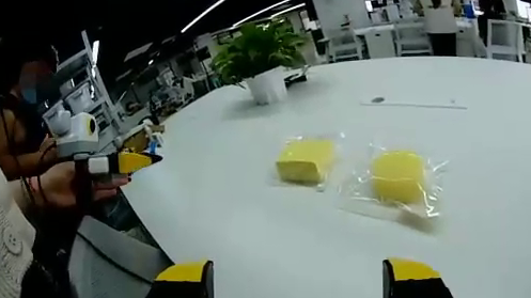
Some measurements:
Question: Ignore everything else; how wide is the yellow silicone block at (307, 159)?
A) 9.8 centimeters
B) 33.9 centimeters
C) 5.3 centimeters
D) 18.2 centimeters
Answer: A

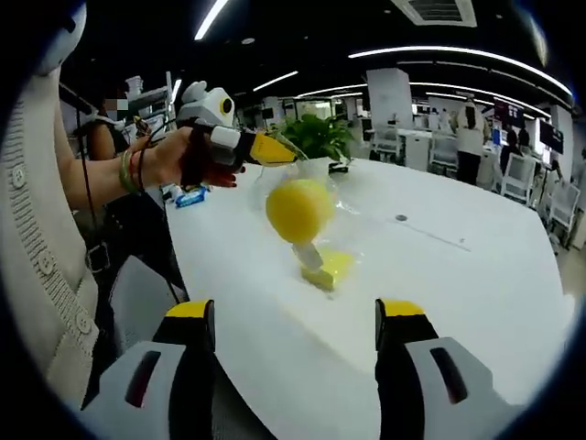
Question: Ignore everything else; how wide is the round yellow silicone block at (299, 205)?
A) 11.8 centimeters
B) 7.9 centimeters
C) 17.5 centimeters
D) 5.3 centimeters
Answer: B

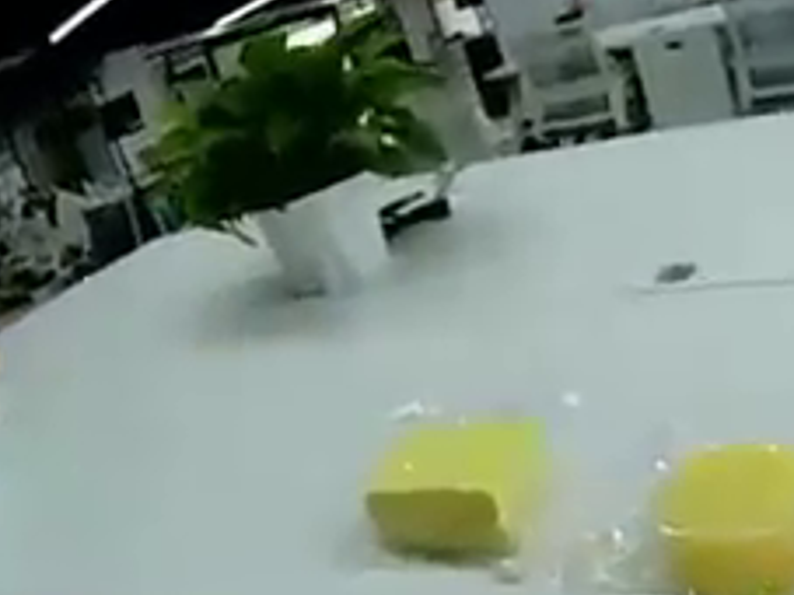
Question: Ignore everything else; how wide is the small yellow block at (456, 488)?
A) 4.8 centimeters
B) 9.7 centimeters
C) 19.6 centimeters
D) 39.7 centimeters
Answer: B

